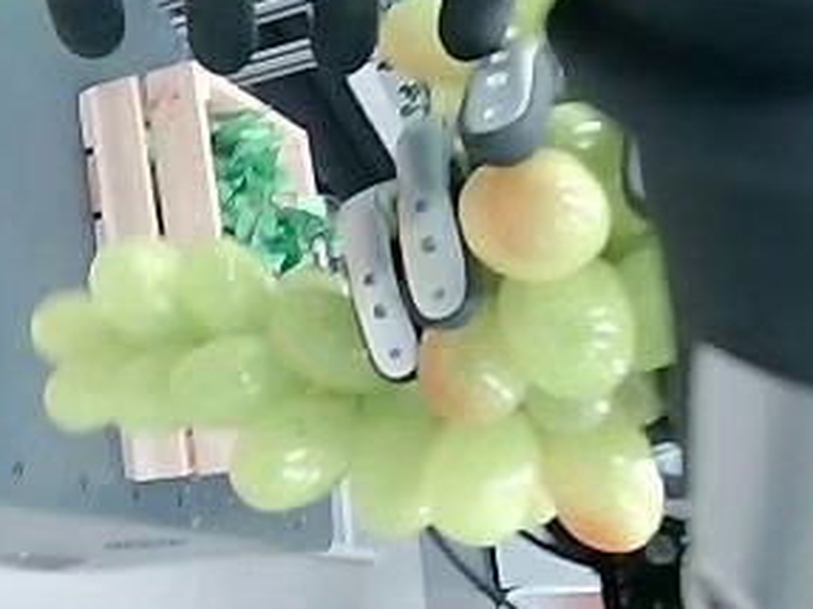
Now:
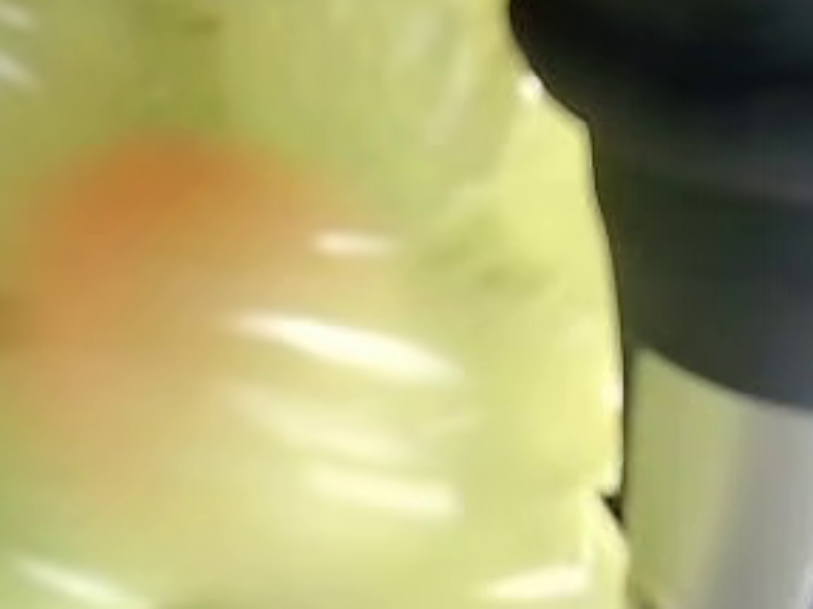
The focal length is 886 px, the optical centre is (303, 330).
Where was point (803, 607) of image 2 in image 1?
on the gripper
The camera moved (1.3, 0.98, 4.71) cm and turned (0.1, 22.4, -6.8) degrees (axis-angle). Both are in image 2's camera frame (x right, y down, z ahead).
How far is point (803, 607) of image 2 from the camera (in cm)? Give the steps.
Match in image 1: it moves with the camera, so can't triangulate
Estimated depth ≈ 7.0 cm
